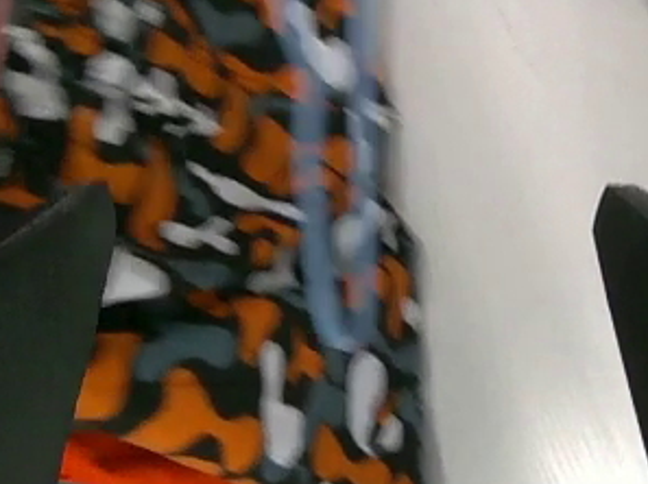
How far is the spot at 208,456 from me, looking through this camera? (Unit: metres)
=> 0.430 m.
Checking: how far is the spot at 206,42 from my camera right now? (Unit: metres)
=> 0.470 m.
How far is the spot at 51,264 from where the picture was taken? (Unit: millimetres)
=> 123 mm.
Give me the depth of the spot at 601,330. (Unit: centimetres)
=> 51.8 cm.
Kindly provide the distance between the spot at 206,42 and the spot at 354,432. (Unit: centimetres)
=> 23.2 cm.
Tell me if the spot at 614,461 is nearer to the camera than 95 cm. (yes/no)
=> Yes.
